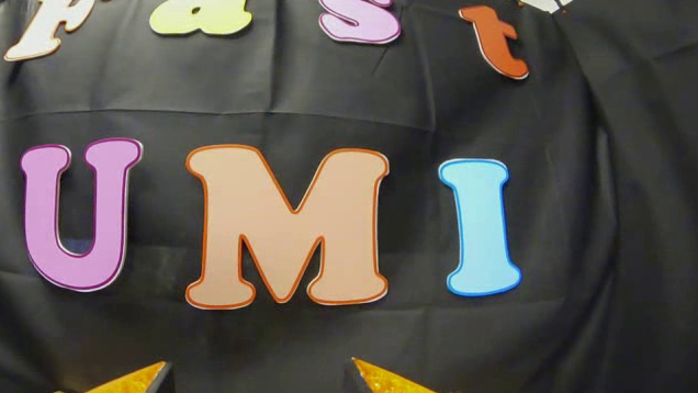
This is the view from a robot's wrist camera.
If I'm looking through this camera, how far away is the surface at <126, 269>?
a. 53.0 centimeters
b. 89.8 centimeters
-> a. 53.0 centimeters
